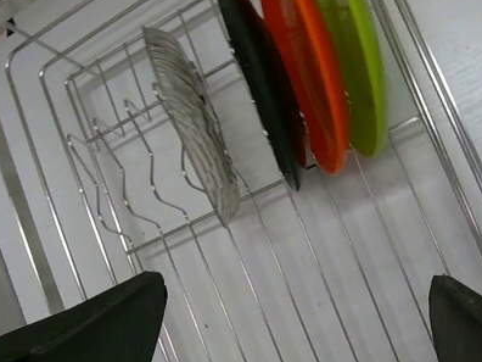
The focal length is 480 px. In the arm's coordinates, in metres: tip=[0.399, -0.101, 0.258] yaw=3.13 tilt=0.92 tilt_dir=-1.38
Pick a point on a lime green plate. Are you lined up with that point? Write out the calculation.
Lime green plate: pixel (351, 32)
Going straight down, the gripper lands at: (382, 254)
Gap right in the picture ≈ 0.000 m
Gap up in the picture ≈ 0.121 m
Picture right, in the arm's axes = (cos(yaw), sin(yaw)) = (cos(3.13), sin(3.13)) = (-1.000, 0.012)
Picture up, in the arm's axes = (-sin(yaw), cos(yaw)) = (-0.012, -1.000)
Move = gap right * picture right + gap up * picture up = 0.000 * (-1.000, 0.012) + 0.121 * (-0.012, -1.000) = (-0.001, -0.121) m
Goal = tip + move = (0.399, -0.101) + (-0.001, -0.121) = (0.398, -0.222) m
Distance to move = sqrt((-0.001)^2 + (-0.121)^2) = 0.121 m
Lined up (within 0.02 m)? 0.121 >= 0.02, so no
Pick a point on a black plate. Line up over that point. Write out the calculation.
Black plate: pixel (257, 68)
Going straight down, the gripper lands at: (382, 254)
Gap right in the picture ≈ -0.052 m
Gap up in the picture ≈ 0.106 m
Picture right, in the arm's axes = (cos(yaw), sin(yaw)) = (cos(3.13), sin(3.13)) = (-1.000, 0.012)
Picture up, in the arm's axes = (-sin(yaw), cos(yaw)) = (-0.012, -1.000)
Move = gap right * picture right + gap up * picture up = -0.052 * (-1.000, 0.012) + 0.106 * (-0.012, -1.000) = (0.051, -0.107) m
Goal = tip + move = (0.399, -0.101) + (0.051, -0.107) = (0.450, -0.208) m
Distance to move = sqrt(0.051^2 + (-0.107)^2) = 0.119 m
Already lined up (within 0.02 m)? 0.119 >= 0.02, so no
